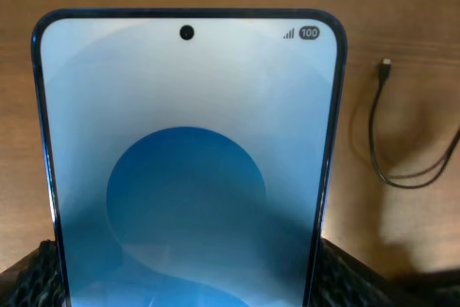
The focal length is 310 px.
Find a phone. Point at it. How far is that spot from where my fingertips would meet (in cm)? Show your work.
Where the fingertips would meet: pixel (186, 257), depth ≈ 9.5 cm
Phone: pixel (190, 93), depth ≈ 7.7 cm
Forward = object depth - fingertip depth = 7.7 - 9.5 = -1.8 cm
Right of the fingertips ≈ 0.1 cm
Down from the fingertips ≈ -4.8 cm
Distance = √(forward² + right² + down²) = √((-1.8)² + 0.1² + (-4.8)²) = 5.1 cm
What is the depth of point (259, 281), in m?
0.091
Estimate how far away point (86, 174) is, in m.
0.082
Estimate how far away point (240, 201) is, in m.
0.084
